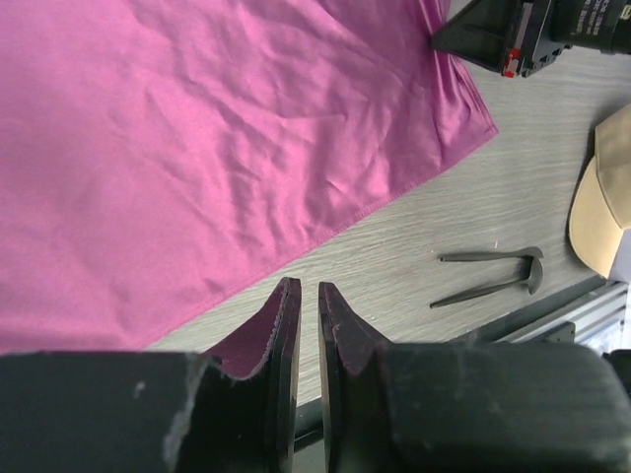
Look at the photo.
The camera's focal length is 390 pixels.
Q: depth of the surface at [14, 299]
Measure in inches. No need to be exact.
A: 8 inches.
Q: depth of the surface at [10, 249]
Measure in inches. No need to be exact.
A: 8 inches.
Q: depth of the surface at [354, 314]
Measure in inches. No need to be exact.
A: 4 inches.
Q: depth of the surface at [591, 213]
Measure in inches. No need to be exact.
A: 21 inches.
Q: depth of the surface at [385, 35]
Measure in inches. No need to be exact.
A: 13 inches.
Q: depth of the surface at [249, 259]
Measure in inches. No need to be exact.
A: 11 inches.
